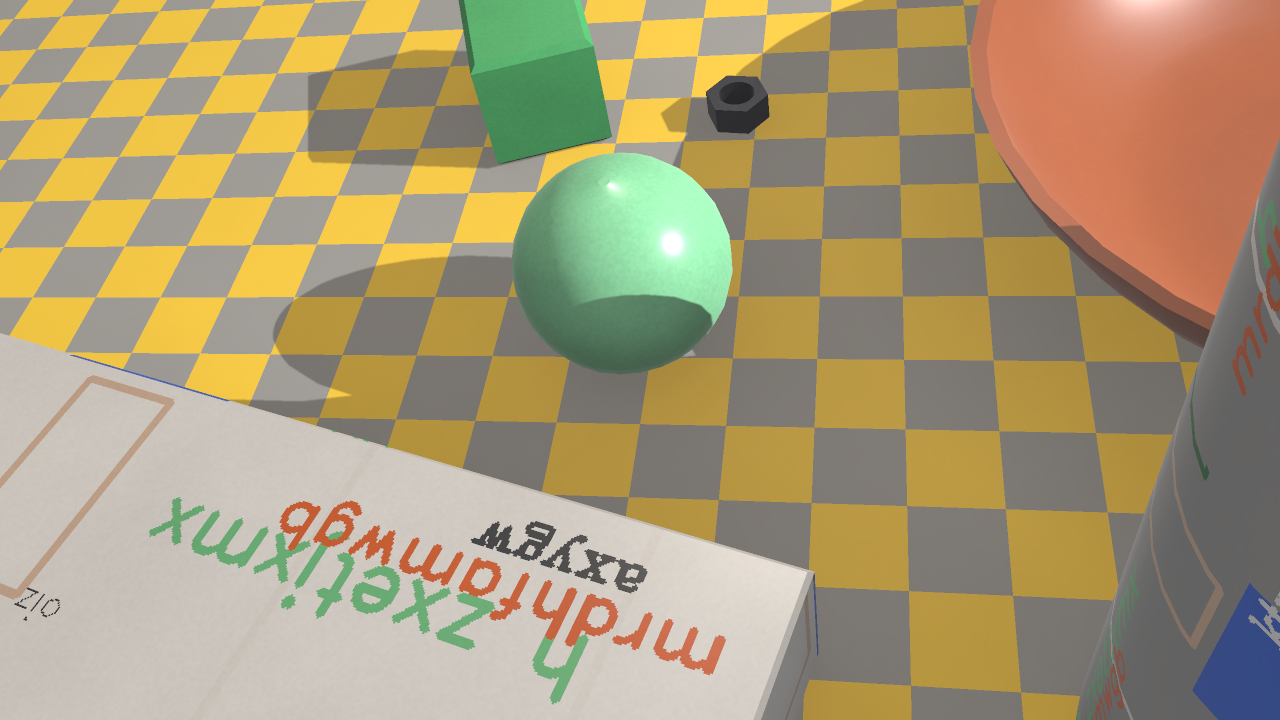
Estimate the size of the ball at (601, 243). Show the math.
Real size ≈ 4.0 cm
Endpoints: (544, 185), (699, 341)
Size in pixels = √((699 - 544)² + (341 - 185)²) = 220 px
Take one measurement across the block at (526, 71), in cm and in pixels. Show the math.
Real size ≈ 2.8 cm
Endpoints: (473, 83), (595, 57)
Size in pixels = √((595 - 473)² + (83 - 57)²) = 125 px
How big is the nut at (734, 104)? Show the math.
Real size ≈ 1.4 cm
Endpoints: (707, 106), (768, 102)
Size in pixels = √((768 - 707)² + (106 - 102)²) = 61 px
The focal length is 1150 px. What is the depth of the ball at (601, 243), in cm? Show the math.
Distance from the camera = focal length · real size / size in pixels = 1150 · 4.0 / 220 = 20.9 cm
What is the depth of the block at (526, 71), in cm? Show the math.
Distance from the camera = focal length · real size / size in pixels = 1150 · 2.8 / 125 = 25.8 cm
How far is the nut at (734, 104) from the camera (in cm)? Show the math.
Distance from the camera = focal length · real size / size in pixels = 1150 · 1.4 / 61 = 26.4 cm
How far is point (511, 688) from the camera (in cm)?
15.9
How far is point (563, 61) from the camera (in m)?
0.26
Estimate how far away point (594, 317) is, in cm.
20.1
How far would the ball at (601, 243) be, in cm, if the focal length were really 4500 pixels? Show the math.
Distance from the camera = focal length · real size / size in pixels = 4500 · 4.0 / 220 = 81.8 cm
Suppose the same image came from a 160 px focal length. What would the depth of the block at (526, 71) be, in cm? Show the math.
Distance from the camera = focal length · real size / size in pixels = 160 · 2.8 / 125 = 3.6 cm
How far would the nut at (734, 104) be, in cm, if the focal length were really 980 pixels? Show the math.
Distance from the camera = focal length · real size / size in pixels = 980 · 1.4 / 61 = 22.5 cm
